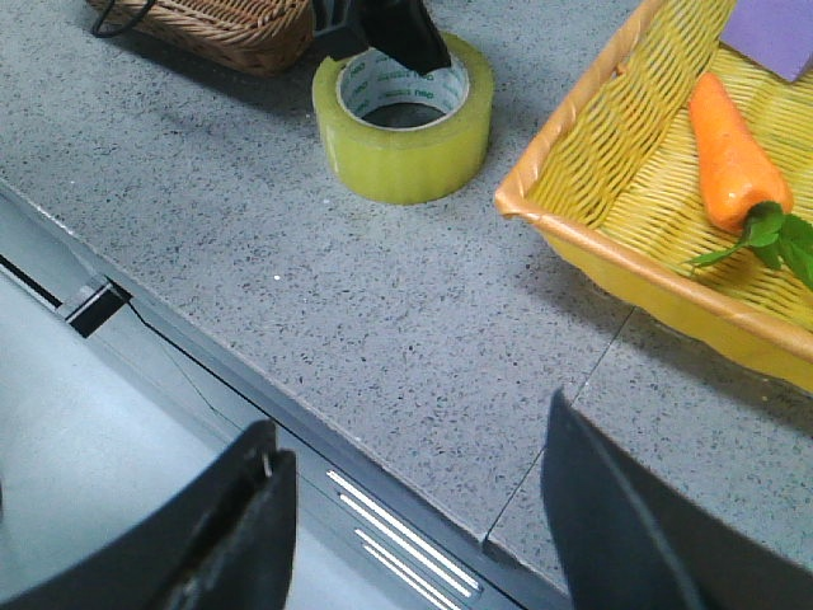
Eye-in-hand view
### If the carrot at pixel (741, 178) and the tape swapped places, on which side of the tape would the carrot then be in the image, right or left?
left

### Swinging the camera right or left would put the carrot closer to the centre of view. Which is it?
right

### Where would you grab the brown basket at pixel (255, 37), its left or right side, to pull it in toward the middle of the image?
right

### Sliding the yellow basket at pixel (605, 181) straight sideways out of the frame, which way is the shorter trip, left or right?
right

